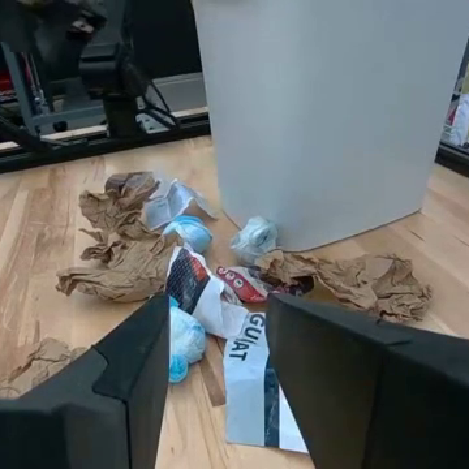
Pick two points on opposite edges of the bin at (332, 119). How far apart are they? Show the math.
True size ≈ 21.0 cm
Edges: (211, 125), (442, 125)
Apparent size = 442 − 211 = 231 px
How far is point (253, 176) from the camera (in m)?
0.39
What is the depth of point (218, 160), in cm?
45.3
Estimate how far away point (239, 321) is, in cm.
30.5
